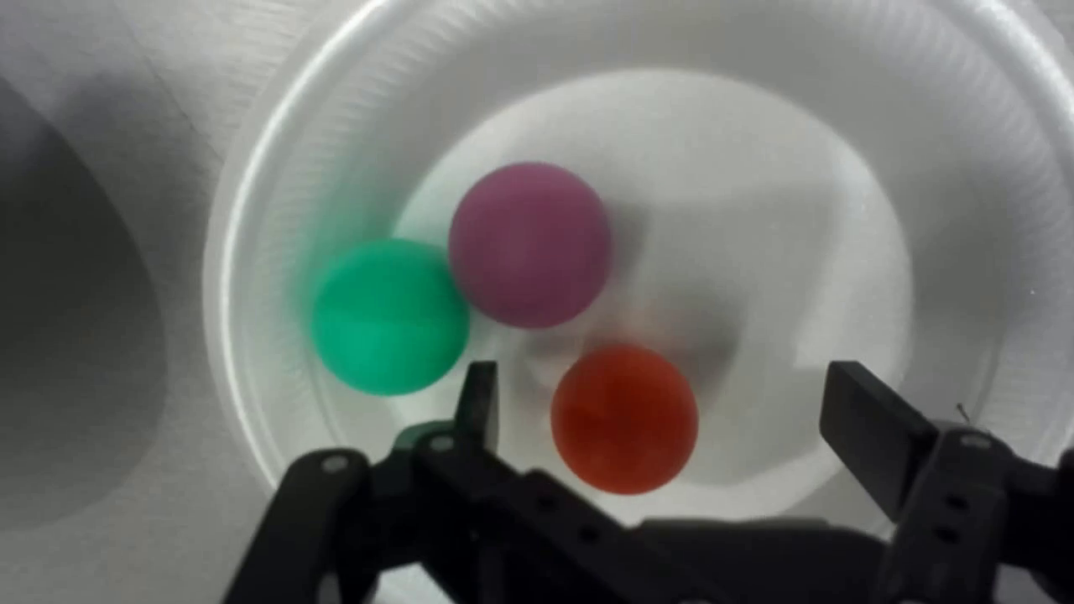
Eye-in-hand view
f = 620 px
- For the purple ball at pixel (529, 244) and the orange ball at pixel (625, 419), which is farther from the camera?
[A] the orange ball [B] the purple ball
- [A]
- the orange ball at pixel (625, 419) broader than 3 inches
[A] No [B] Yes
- [A]
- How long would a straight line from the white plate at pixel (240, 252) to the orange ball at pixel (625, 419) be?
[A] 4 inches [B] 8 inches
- [A]
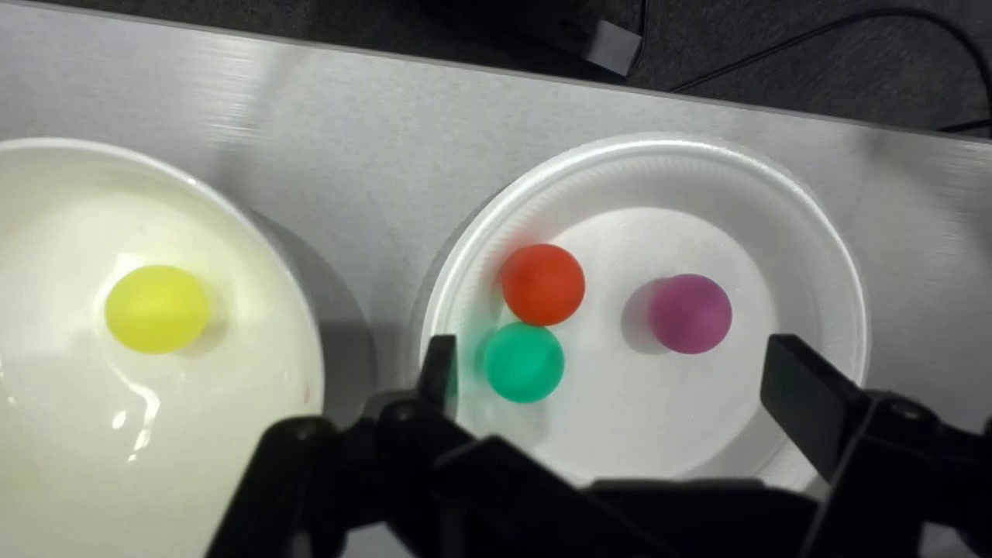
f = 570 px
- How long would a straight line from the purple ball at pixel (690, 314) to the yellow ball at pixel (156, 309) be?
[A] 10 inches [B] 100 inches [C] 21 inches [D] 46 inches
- [A]
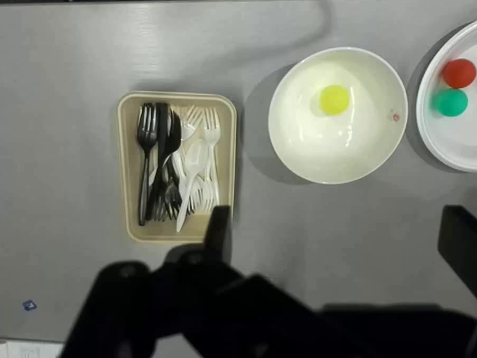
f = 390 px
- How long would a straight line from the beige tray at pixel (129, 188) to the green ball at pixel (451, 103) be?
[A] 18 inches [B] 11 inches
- [A]
